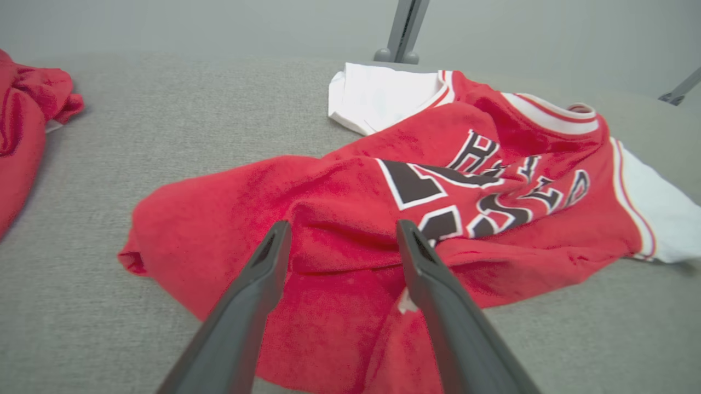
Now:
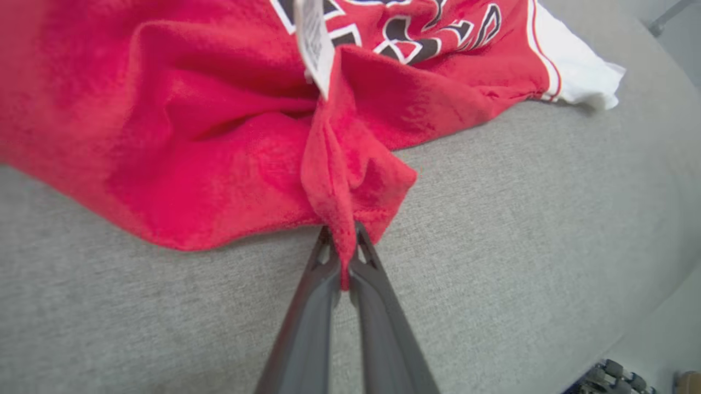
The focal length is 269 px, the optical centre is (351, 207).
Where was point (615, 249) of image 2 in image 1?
out of view
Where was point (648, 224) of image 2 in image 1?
out of view
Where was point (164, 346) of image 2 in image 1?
out of view
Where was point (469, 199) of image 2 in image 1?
[556, 370]
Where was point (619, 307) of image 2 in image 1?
out of view
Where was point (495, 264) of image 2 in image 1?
out of view
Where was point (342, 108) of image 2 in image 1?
hidden
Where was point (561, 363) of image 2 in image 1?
out of view
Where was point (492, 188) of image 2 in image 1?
[581, 359]
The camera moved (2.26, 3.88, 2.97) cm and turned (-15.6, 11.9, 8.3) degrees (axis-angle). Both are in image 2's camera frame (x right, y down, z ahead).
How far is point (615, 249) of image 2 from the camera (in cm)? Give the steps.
Match in image 1: out of view, so can't triangulate
Estimated depth ≈ 19.6 cm
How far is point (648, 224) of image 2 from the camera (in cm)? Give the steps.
Match in image 1: out of view, so can't triangulate
Estimated depth ≈ 22.5 cm
